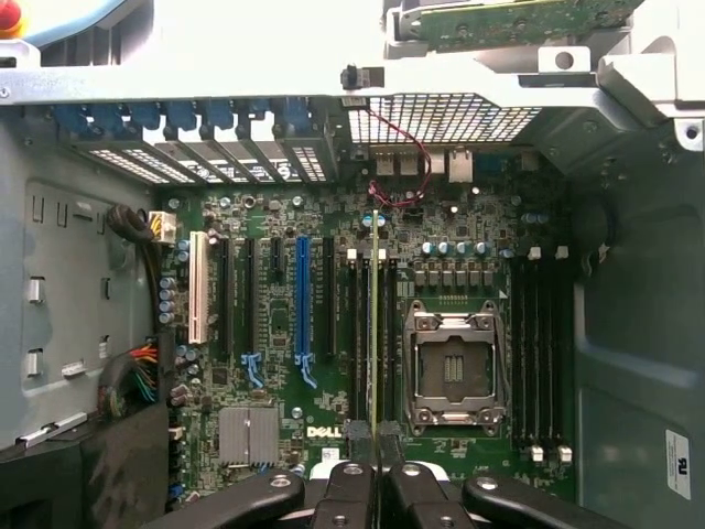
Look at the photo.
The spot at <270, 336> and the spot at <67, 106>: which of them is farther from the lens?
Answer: The more distant is the spot at <270, 336>.
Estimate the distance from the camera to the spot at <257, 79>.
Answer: 19.5 cm from the camera.
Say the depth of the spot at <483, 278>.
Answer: I'd estimate 33.4 cm.
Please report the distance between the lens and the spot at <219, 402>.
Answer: The camera is 34.1 cm from the spot at <219, 402>.
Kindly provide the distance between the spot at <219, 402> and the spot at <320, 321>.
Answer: 10.2 cm or so.
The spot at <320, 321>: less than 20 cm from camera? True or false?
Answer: false
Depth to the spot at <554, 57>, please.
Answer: 20.6 cm from the camera.
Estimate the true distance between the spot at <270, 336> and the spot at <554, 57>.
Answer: That's roughly 26.1 cm.
